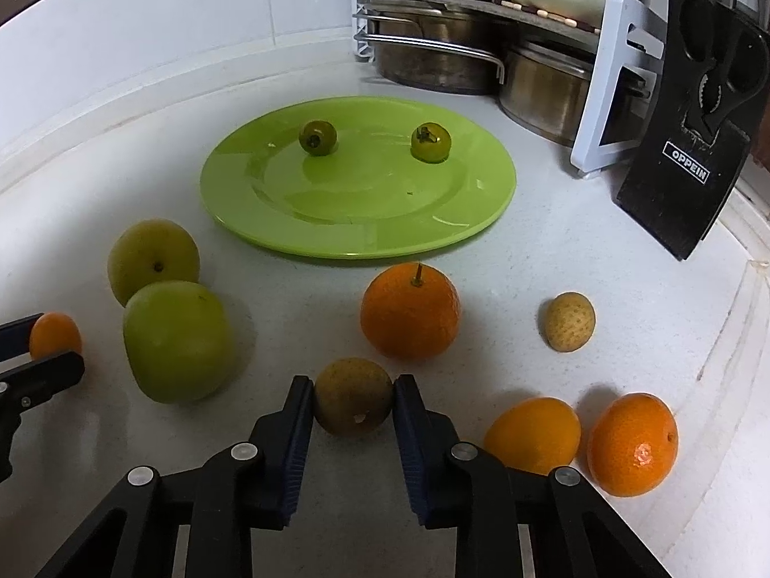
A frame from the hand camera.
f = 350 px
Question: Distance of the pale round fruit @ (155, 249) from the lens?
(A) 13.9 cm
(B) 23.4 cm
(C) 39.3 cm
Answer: (A) 13.9 cm

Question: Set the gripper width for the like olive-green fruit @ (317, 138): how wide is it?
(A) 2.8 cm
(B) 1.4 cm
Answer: (A) 2.8 cm

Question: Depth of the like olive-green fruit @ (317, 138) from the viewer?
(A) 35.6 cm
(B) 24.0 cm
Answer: (B) 24.0 cm

